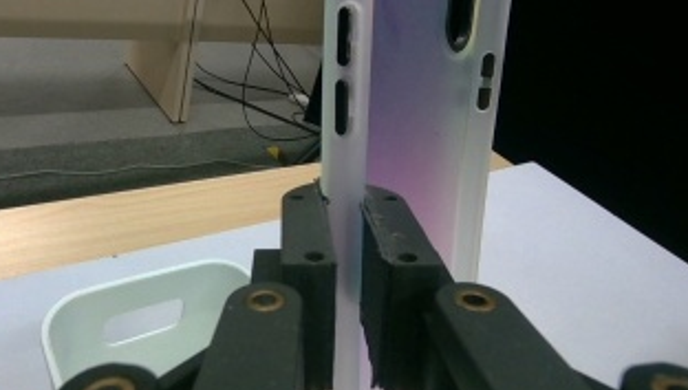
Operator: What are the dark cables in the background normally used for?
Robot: Cables like those are normally used to carry power or data to electronic devices.
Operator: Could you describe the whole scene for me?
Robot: A black gripper is in the foreground at a table with a white surface and a light wood edge, and a pale green container with a slot-shaped opening sits to the left. Behind the table there is a grey floor with some loose dark cables and a wooden furniture panel, while the right side of the background is black.
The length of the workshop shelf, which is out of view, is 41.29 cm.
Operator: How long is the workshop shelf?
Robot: The workshop shelf is 41.29 cm long.
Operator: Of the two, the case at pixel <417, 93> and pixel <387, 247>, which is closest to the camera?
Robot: Pixel <387, 247>
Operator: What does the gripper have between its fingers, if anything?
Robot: The gripper is holding the edge of a phone case with a translucent rim and a purple-blue back.
